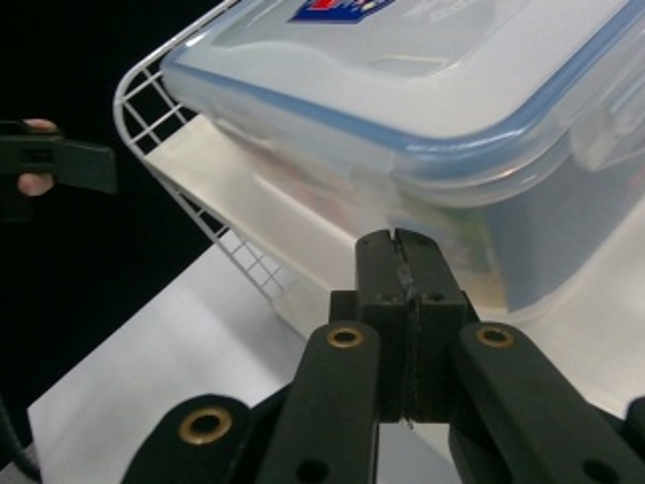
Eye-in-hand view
<question>What is the Euclidean distance between pixel [132, 323] and pixel [285, 200], in metres? Digits only.</question>
<answer>0.400</answer>
<question>What is the Euclidean distance between pixel [291, 257] and pixel [486, 261], in metres? Digits only.</question>
<answer>0.103</answer>
<question>What is the Euclidean distance between pixel [238, 87] and pixel [529, 349], in metres? Digits only.</question>
<answer>0.132</answer>
<question>what depth is pixel [285, 200] at
I need it in metres. Digits only.</question>
<answer>0.225</answer>
<question>How much distance separates the camera from pixel [238, 87], in metres? Digits only.</question>
<answer>0.158</answer>
<question>Which one is farther, camera-wise: pixel [230, 206] or pixel [529, 349]?</question>
<answer>pixel [230, 206]</answer>
<question>Pixel [291, 257] — depth, in metres? Digits only.</question>
<answer>0.194</answer>
